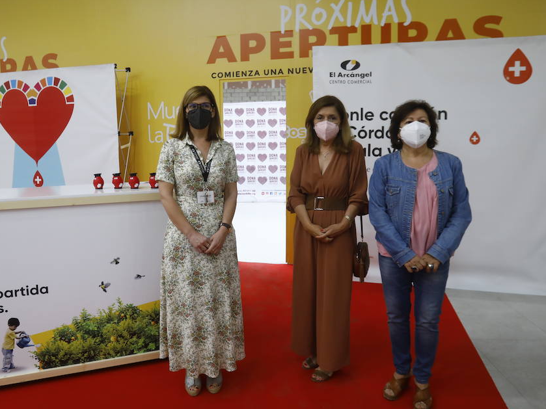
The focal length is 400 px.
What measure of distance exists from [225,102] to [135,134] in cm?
329

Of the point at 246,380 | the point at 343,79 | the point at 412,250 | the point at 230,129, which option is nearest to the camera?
the point at 412,250

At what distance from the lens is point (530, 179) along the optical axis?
11.7 feet

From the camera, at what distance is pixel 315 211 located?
2.17 m

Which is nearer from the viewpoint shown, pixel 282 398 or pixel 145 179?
pixel 282 398

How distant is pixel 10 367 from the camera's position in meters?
2.16

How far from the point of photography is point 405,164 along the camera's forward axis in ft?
6.49

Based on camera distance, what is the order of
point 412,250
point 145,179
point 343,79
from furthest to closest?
point 145,179, point 343,79, point 412,250

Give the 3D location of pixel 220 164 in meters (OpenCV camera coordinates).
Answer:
(-0.28, -0.21, 2.04)

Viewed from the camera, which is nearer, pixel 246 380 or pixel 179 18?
pixel 246 380

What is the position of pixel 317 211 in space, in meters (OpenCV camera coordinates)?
(0.23, 0.03, 2.17)

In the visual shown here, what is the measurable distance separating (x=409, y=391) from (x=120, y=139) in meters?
3.70

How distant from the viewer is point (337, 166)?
2.13 m

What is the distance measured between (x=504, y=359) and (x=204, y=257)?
197cm

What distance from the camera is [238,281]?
218 centimetres

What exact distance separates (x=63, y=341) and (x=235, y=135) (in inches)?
188

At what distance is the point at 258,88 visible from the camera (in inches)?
279

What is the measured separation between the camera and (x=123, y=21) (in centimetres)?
422

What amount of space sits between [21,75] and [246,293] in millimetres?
3468

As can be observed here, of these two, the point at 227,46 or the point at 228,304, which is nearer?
the point at 228,304

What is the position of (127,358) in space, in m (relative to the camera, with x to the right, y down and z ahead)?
(-0.88, 0.91, 2.38)

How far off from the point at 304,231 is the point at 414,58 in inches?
88.2

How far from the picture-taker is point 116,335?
2351mm
